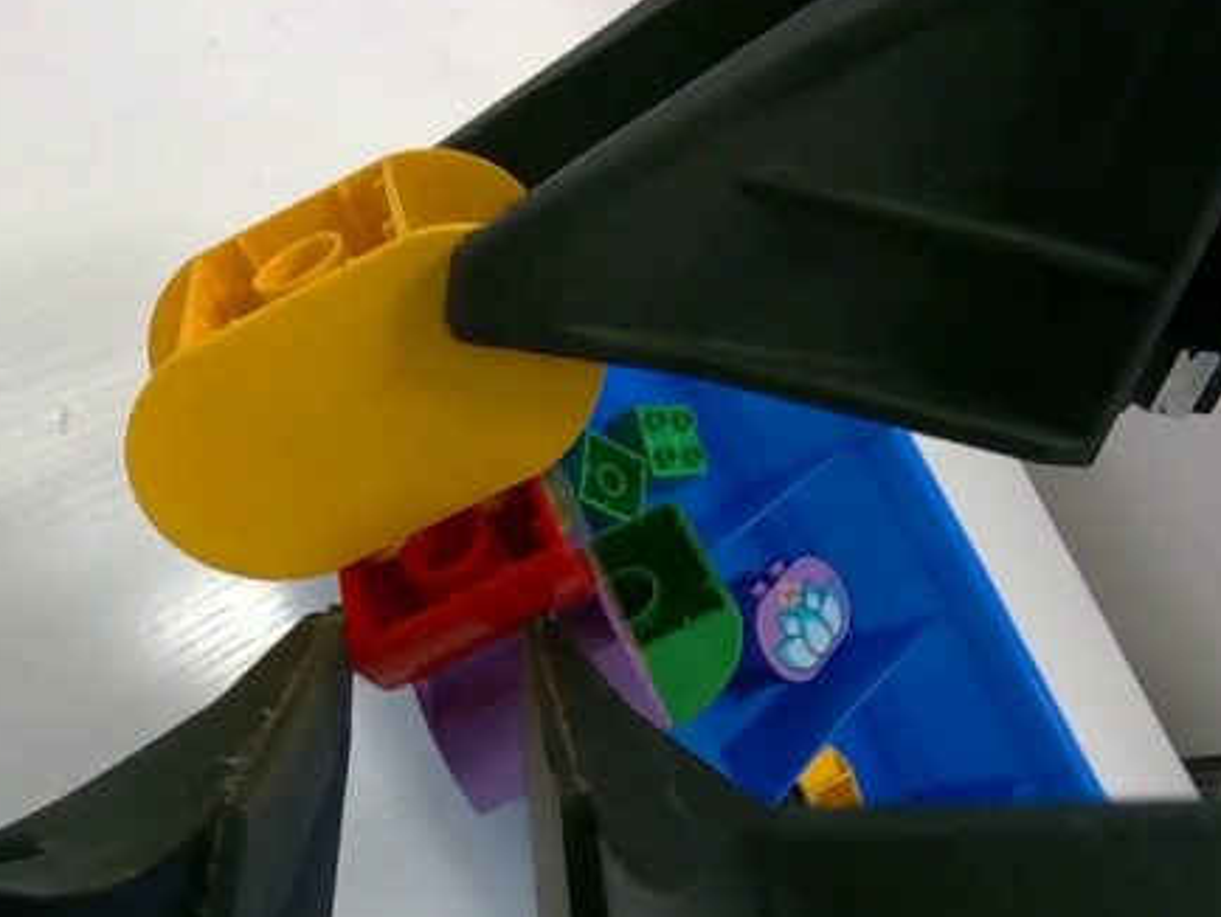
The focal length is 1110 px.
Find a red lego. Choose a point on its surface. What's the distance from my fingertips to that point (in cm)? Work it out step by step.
Where the fingertips would meet: pixel (433, 642), depth: about 14.9 cm
Red lego: pixel (493, 566), depth: about 14.6 cm
Forward = object depth - fingertip depth = 14.6 - 14.9 = -0.3 cm
Right of the fingertips: about 0.8 cm
Down from the fingertips: about -1.0 cm
Distance = sqrt(forward^2 + right^2 + down^2) = sqrt((-0.3)^2 + 0.8^2 + (-1.0)^2) = 1.3 cm
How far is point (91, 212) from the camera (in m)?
0.36
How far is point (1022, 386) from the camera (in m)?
0.14
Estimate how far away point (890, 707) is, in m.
0.50
